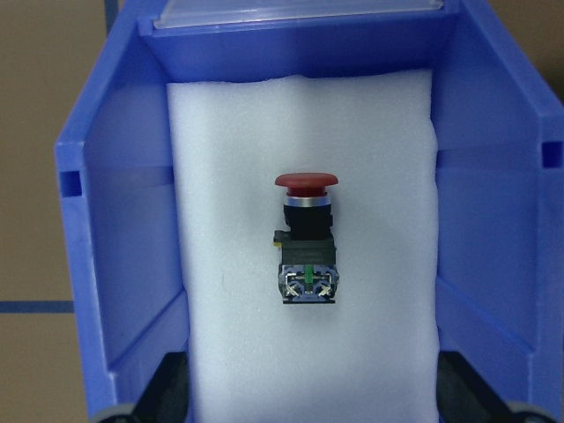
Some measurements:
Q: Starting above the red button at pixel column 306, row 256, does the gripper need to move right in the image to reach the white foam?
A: no
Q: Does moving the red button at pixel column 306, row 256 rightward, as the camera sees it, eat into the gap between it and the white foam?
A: no
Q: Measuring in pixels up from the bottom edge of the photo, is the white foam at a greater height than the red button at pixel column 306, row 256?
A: yes
